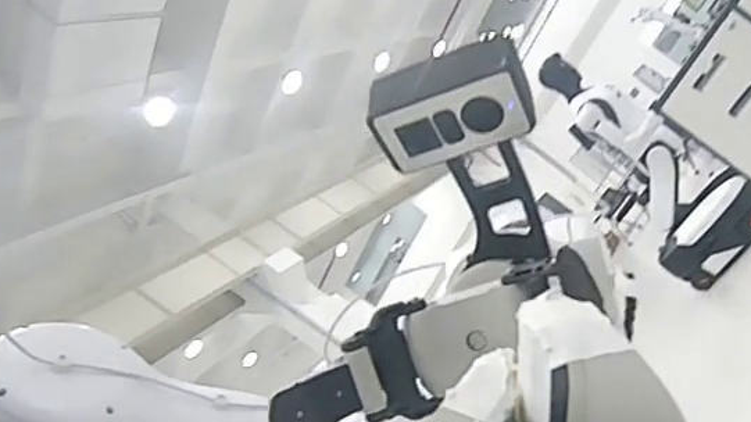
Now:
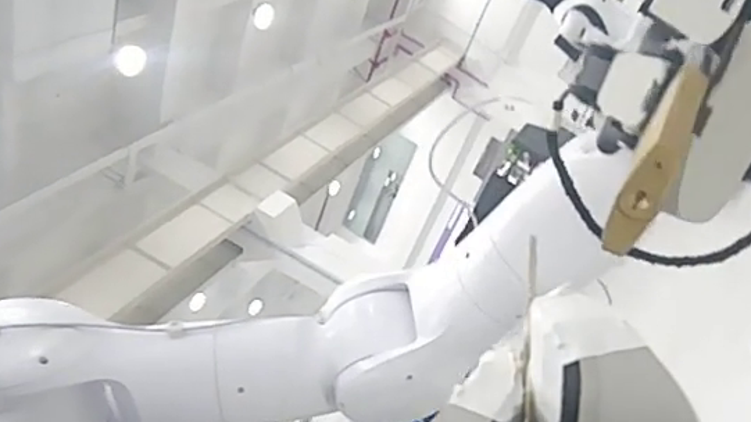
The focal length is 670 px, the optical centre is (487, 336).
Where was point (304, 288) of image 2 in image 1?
[301, 344]
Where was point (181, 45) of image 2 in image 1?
[209, 101]
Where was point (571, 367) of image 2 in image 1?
moved
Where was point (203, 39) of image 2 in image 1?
[231, 97]
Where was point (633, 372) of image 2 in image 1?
moved
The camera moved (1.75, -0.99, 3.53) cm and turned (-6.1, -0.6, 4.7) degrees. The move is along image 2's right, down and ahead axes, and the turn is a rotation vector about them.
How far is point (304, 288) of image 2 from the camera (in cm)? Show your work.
In image 1: (301, 344)
Lens distortion: small
With the camera's turn undone = (301, 344) rotated by (6.1, 0.6, -4.7) degrees = (306, 288)
Disparity in x = 306 - 304 = 2 px, too small to triangulate
Estimated depth ≈ 525.2 cm
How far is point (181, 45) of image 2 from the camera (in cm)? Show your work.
In image 1: (209, 101)
Lens distortion: too large to triangulate
Estimated depth ≈ 417.8 cm
